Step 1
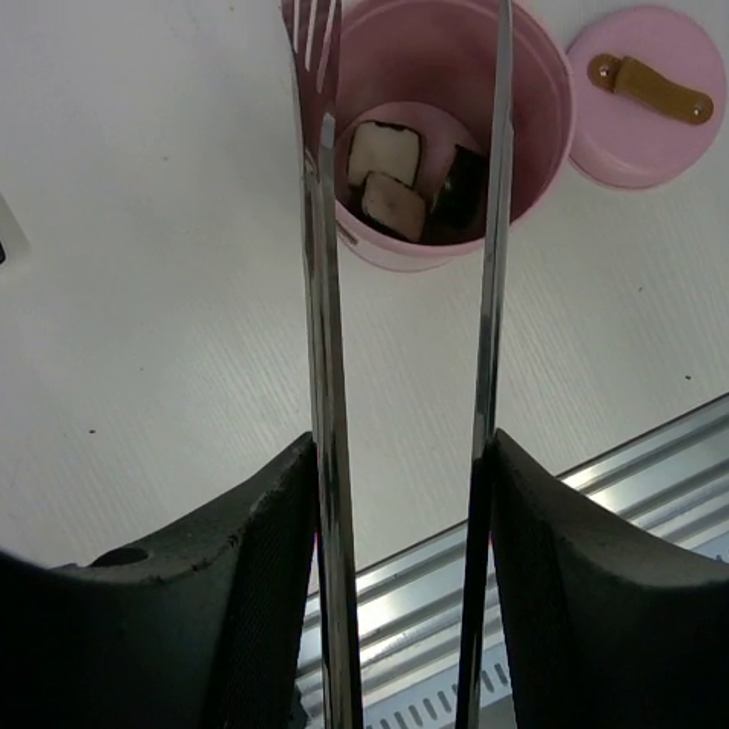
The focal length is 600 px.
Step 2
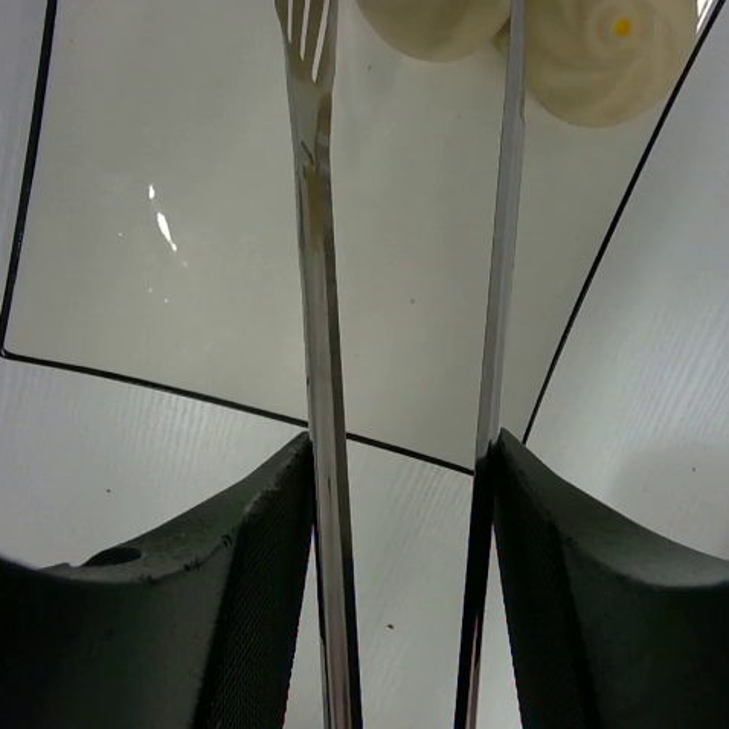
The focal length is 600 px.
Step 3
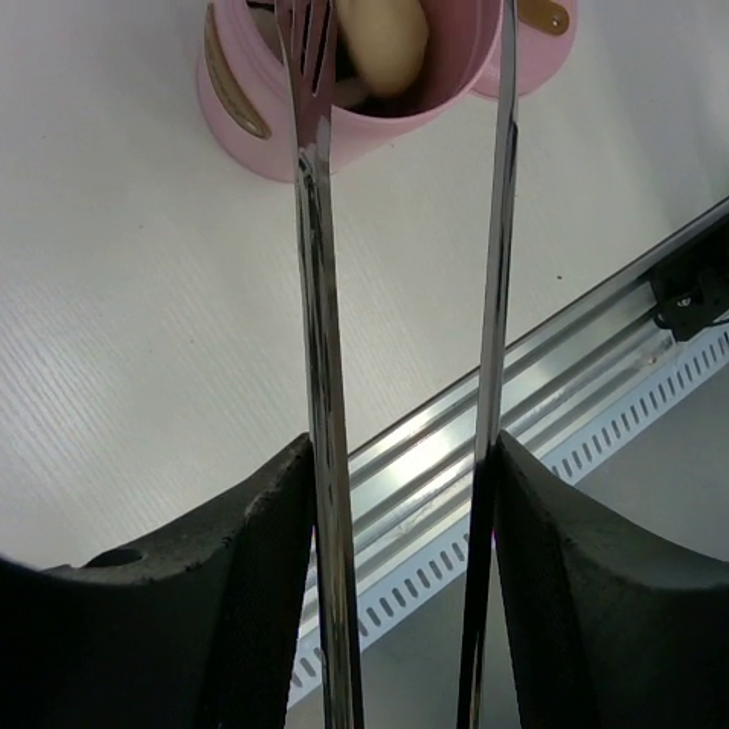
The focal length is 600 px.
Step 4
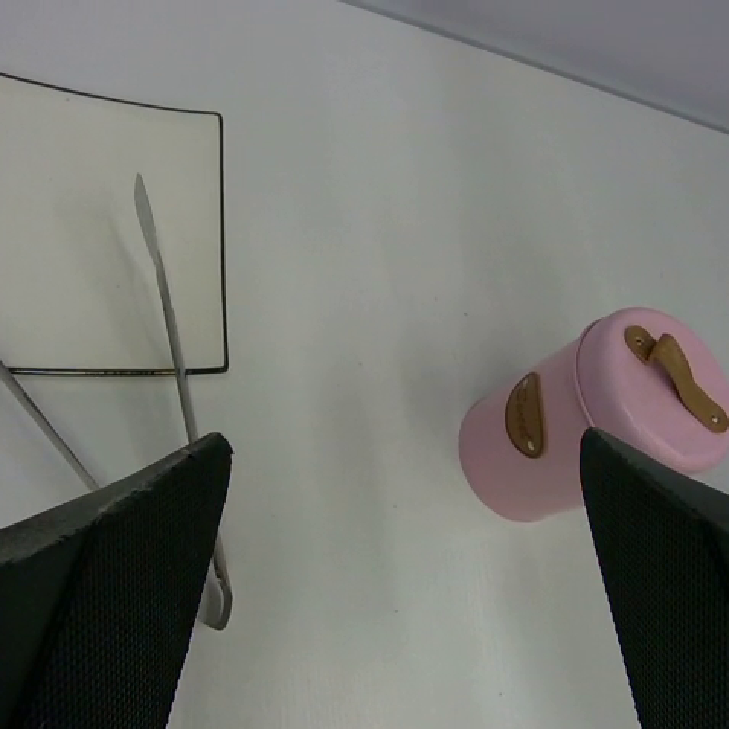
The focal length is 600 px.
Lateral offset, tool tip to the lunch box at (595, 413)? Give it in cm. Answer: 10.9 centimetres to the right
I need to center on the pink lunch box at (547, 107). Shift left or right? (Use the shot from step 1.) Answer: right
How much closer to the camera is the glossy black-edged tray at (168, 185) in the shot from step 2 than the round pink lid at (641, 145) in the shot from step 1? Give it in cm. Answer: 13.7 centimetres
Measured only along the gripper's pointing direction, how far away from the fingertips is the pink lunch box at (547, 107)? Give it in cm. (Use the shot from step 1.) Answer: approx. 16.3 centimetres
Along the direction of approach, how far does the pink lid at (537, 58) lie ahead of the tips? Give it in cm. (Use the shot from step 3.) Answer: approx. 32.5 centimetres
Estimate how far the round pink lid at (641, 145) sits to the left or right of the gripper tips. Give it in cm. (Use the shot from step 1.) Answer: 14.7 centimetres to the right
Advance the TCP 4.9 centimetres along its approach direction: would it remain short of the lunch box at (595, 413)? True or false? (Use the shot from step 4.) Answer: true
